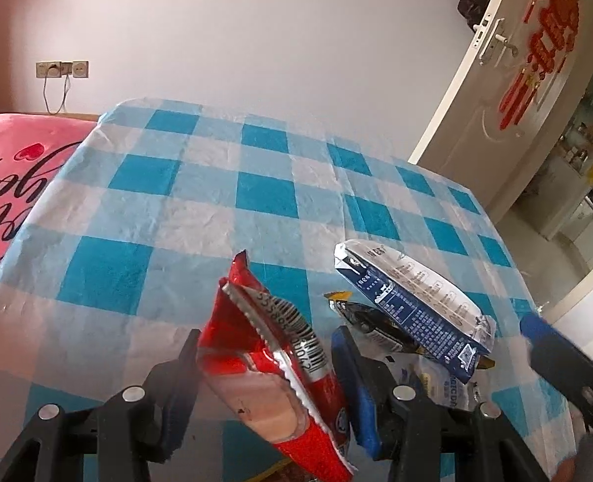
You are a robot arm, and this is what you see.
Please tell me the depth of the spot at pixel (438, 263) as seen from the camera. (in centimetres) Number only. 30.2
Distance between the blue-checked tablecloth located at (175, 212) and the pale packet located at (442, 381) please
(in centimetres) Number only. 23.7
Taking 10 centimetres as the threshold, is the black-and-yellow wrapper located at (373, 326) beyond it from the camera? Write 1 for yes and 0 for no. 1
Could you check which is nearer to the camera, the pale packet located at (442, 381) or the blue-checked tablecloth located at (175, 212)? pale packet
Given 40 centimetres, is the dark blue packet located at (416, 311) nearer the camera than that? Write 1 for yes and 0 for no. 1
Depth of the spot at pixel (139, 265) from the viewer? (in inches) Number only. 7.2
